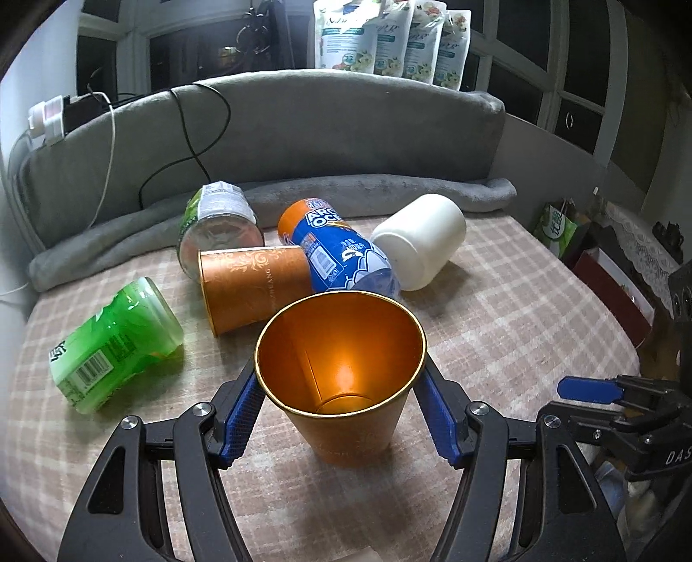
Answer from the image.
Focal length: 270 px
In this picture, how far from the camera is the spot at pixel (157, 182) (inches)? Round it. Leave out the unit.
11
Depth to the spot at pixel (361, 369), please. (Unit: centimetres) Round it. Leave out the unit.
15
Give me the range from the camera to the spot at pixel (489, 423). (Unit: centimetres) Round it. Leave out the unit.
7
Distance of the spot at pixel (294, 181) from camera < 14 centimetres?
no
